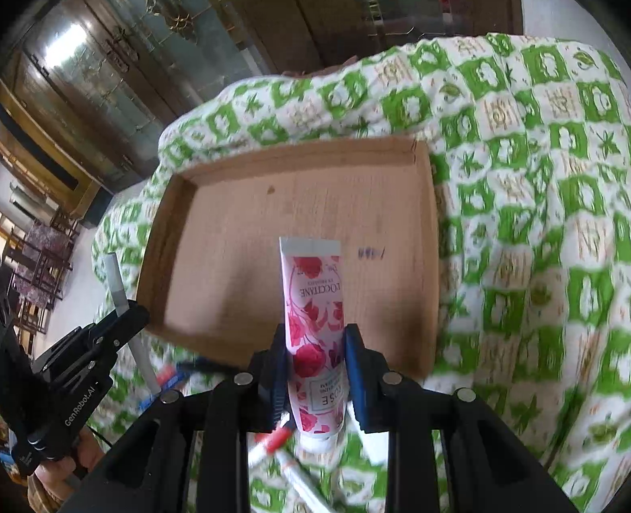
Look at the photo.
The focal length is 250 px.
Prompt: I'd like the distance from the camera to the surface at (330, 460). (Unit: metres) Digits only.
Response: 0.155

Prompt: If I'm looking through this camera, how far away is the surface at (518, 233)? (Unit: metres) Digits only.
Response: 0.158

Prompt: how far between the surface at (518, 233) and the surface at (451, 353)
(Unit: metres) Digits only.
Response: 0.118

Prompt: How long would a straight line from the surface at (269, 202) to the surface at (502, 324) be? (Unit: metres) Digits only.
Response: 0.255

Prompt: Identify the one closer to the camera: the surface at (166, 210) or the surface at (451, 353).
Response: surface at (451, 353)

